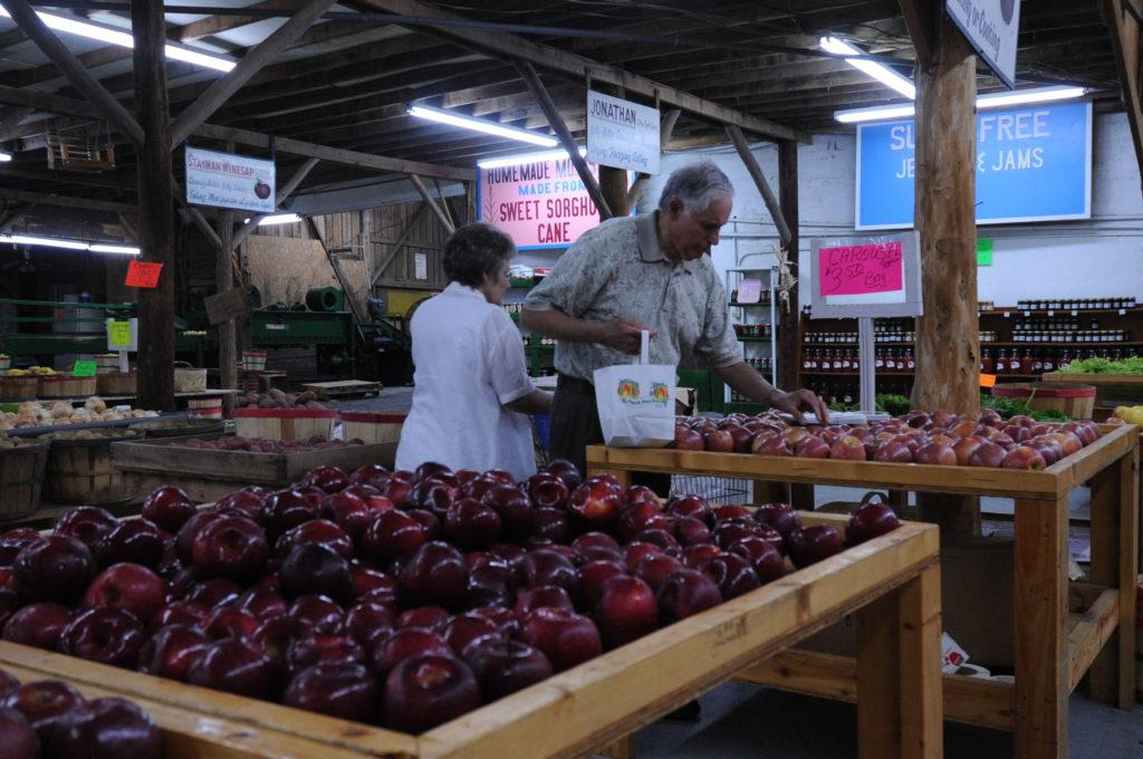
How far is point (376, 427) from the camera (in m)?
4.762
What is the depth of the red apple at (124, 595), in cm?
131.6
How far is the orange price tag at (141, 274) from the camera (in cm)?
673.4
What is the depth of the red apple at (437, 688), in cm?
94.9
